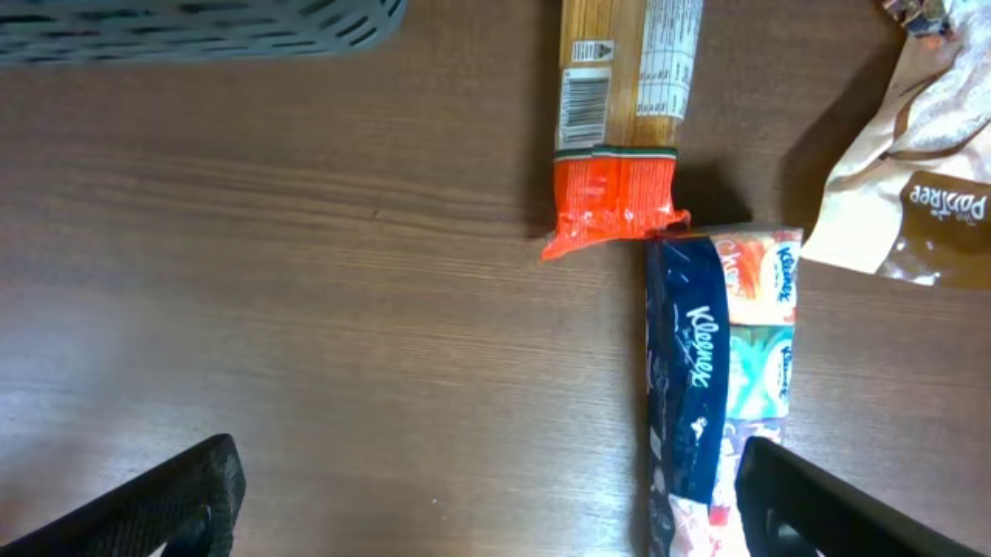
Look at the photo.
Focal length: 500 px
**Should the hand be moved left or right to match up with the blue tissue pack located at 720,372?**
right

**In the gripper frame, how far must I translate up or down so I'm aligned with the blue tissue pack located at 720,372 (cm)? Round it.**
9 cm down

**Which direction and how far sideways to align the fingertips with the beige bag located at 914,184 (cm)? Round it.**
24 cm right

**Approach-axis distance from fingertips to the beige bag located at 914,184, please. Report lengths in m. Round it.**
0.21 m

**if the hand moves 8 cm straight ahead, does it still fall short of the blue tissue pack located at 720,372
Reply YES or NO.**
YES

